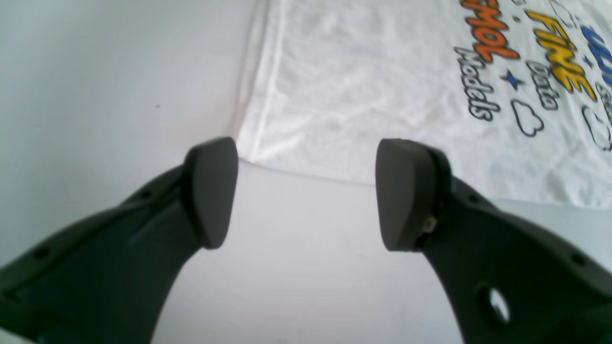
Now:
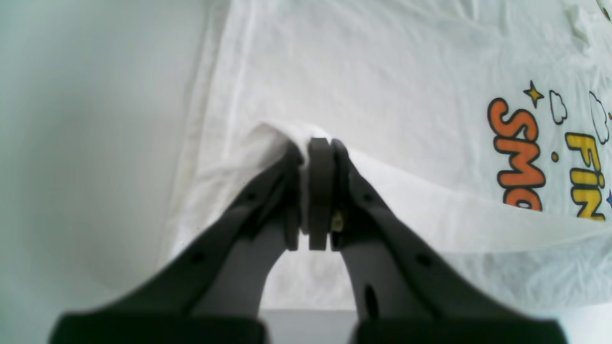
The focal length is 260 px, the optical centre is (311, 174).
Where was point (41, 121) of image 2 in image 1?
[129, 32]
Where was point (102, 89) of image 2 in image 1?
[163, 21]
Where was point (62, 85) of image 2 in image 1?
[144, 19]
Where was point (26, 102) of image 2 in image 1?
[124, 25]
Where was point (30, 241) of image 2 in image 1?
[108, 79]
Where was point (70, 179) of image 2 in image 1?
[136, 55]
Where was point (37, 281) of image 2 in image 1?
[105, 96]
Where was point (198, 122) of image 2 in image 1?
[212, 36]
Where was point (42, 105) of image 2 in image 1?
[132, 26]
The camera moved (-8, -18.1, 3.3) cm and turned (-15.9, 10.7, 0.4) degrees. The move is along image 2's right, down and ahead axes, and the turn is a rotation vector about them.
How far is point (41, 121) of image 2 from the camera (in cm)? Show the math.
Same point in image 1: (129, 32)
Lens distortion: small
Corrected for the turn = (129, 32) rotated by (15.9, -10.7, -0.4) degrees = (-25, -127)
Shift in y = -127 - 121 = -248 px
Pixels from centre = -127 - 174 = -301 px
Depth = (focal length * move down - pixels from centre * move ahead) / shift = (260 * (-18.1) - (-301) * 3.3) / (-248) = (-4706 - (-993.3)) / (-248) = -3712.7 / (-248) = 15.0 cm
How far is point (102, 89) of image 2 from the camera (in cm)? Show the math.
Same point in image 1: (163, 21)
Lens distortion: small
Corrected for the turn = (163, 21) rotated by (15.9, -10.7, -0.4) degrees = (31, -139)
Shift in y = -139 - 89 = -228 px
Pixels from centre = -139 - 174 = -313 px
Depth = (focal length * move down - pixels from centre * move ahead) / shift = (260 * (-18.1) - (-313) * 3.3) / (-228) = (-4706 - (-1032.9)) / (-228) = -3673.1 / (-228) = 16.1 cm
